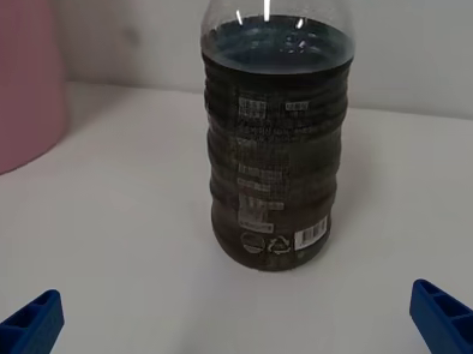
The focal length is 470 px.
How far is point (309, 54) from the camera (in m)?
0.188
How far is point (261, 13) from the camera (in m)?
0.186
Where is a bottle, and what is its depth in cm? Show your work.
Pixel: (277, 54)
Edge pixels: (205, 74), (347, 74)
Apparent span = 347 - 205 = 142 px
Actual span: about 6.1 cm
Depth = focal length * actual span / apparent span = 470 * 6.1 / 142 = 20.2 cm
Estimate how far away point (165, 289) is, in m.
0.248
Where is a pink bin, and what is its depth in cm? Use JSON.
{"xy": [7, 94], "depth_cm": 30.8}
